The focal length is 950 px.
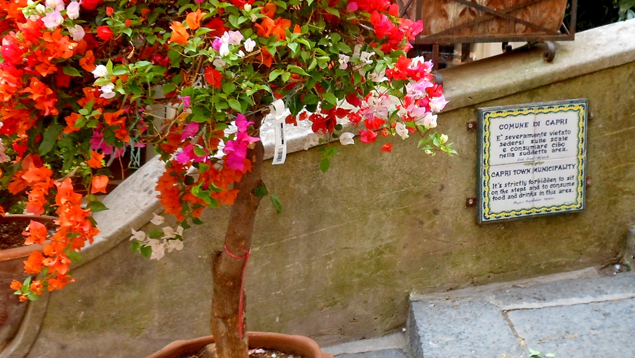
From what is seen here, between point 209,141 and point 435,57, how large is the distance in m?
1.92

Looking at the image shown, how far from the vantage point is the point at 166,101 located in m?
2.42

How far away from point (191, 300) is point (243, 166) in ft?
5.26

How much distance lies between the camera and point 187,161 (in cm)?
237

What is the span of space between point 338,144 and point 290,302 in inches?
28.6

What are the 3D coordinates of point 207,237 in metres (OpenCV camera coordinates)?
(-0.44, 0.24, 3.85)

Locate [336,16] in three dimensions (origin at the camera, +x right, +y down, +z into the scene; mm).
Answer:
(51, -419, 2454)

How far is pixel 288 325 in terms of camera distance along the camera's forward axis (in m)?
4.05

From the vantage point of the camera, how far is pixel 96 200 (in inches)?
97.8

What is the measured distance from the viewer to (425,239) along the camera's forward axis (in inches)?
164

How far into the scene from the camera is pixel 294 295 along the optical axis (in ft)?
13.2

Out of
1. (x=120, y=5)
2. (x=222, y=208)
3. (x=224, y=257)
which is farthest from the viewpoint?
(x=222, y=208)

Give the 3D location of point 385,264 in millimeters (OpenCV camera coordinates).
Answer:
(295, 372, 4118)

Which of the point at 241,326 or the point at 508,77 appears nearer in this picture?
the point at 241,326

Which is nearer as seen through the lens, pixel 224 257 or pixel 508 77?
pixel 224 257

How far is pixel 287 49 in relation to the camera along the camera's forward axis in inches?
93.2

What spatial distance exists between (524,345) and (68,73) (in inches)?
83.7

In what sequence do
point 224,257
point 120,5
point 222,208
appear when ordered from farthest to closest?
point 222,208 → point 224,257 → point 120,5

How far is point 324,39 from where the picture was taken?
7.93 ft

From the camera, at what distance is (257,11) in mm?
2289

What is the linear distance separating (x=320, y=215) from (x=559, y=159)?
3.67 ft

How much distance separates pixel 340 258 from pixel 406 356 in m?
0.50
